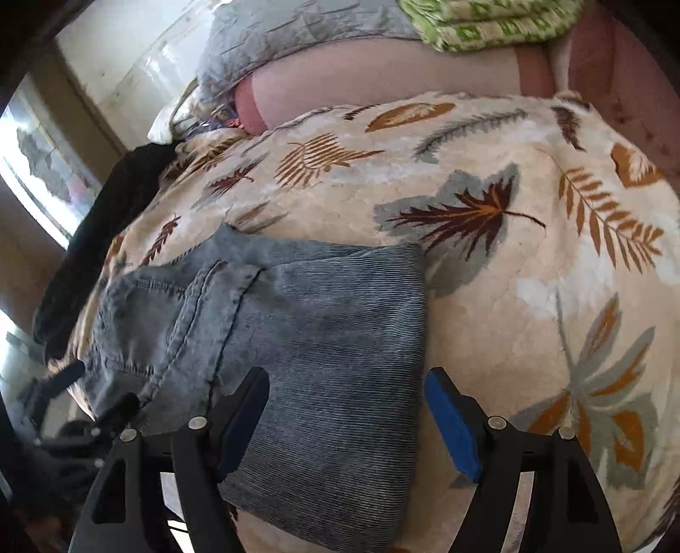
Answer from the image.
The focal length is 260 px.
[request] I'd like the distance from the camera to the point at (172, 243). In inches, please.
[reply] Approximately 13.4 in.
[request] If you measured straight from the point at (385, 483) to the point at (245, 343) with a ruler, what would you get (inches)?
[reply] Approximately 4.8 in.
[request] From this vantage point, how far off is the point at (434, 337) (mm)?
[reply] Approximately 151 mm.
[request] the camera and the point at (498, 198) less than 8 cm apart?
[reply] No.
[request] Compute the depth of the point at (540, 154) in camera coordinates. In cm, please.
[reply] Approximately 18.0 cm.
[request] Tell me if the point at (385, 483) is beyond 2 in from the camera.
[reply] Yes.
